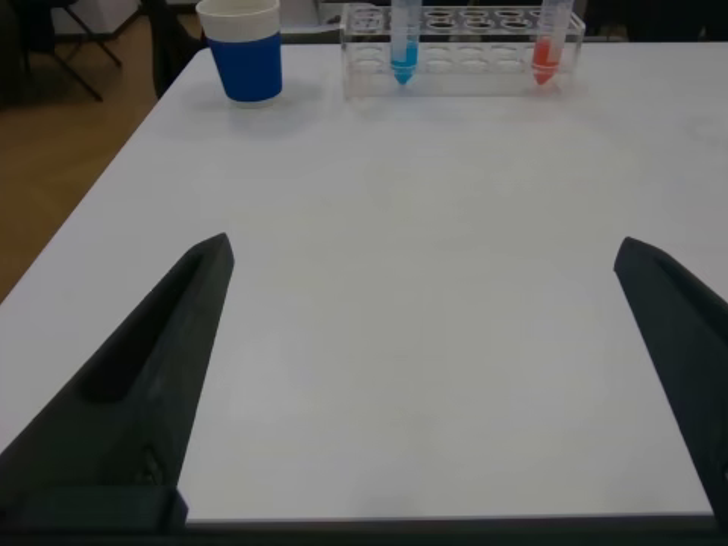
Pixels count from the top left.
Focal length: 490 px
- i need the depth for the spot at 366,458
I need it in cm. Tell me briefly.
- The camera sees the spot at 366,458 at a depth of 23.3 centimeters.
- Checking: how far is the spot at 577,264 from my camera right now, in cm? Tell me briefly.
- In this image, the depth of the spot at 577,264 is roughly 32.3 centimeters.
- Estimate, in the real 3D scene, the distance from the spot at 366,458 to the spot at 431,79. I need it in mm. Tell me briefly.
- A string stretched from the spot at 366,458 to the spot at 431,79 would measure 423 millimeters.
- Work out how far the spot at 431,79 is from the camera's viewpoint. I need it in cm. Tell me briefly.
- Along the camera's viewing axis, the spot at 431,79 is 52.5 centimeters out.
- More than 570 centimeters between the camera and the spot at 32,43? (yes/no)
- no
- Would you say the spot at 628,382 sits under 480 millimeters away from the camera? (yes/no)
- yes
